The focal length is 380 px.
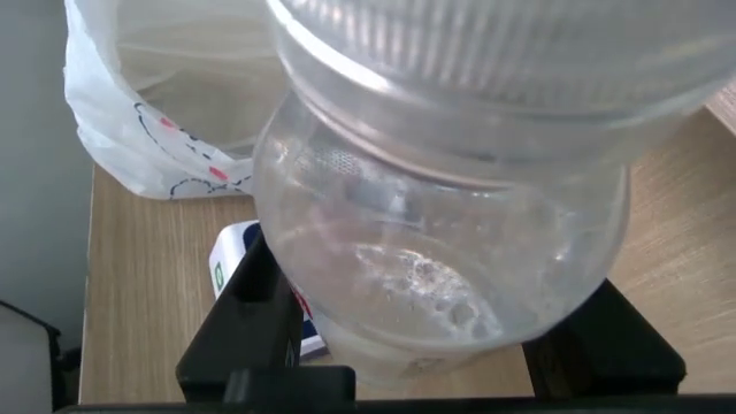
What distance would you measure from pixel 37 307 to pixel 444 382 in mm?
905

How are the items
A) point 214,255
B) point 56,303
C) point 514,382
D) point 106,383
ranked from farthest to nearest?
point 56,303 → point 514,382 → point 214,255 → point 106,383

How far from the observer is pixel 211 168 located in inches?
10.72

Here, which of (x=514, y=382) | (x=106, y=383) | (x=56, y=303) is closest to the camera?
(x=106, y=383)

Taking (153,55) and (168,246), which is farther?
(153,55)

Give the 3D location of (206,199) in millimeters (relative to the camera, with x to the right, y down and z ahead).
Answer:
(-132, -5, 311)

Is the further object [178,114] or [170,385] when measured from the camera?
[178,114]

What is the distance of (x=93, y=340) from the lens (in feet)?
0.736

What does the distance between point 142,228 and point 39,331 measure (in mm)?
752

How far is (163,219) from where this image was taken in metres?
0.287

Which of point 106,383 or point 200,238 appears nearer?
point 106,383

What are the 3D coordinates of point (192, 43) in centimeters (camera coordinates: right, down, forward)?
(-16.7, -15.7, 36.0)

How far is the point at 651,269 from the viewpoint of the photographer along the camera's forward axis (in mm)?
365

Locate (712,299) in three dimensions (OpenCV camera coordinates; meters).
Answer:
(0.302, 0.082, 0.326)

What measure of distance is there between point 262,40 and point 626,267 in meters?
0.441

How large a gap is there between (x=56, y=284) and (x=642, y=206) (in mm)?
1081

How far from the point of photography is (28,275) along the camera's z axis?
819 millimetres

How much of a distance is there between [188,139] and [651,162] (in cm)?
39.9

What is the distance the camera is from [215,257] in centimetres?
26.1

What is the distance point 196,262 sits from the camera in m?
0.277

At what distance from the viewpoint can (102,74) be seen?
0.835 ft

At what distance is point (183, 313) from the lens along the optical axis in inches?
9.98

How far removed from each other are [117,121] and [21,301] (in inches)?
31.38
